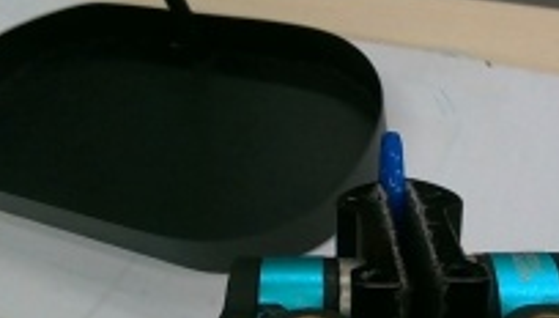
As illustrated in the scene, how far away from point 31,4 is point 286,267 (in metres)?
0.493

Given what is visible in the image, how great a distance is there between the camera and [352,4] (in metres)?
0.436

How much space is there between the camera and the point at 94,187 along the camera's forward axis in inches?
13.86

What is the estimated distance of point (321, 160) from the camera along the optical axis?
1.047 ft

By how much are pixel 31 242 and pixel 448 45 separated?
276mm

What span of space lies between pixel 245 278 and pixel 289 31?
285 millimetres

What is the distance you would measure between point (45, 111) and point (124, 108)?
0.060 meters

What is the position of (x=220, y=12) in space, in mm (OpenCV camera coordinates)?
(-43, -109, 465)

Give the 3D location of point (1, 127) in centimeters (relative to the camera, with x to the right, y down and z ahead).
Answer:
(-18.4, -2.0, 41.5)

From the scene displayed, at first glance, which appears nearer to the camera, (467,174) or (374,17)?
(467,174)

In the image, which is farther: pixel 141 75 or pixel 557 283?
pixel 141 75

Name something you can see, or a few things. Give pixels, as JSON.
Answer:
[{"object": "blue key tag", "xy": [387, 165]}]

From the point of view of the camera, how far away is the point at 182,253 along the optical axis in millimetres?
286

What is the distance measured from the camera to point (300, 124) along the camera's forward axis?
0.341m

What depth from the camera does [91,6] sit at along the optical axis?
0.423m

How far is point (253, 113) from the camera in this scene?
0.357 meters

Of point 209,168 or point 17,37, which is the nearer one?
point 209,168

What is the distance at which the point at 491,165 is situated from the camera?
0.293 metres
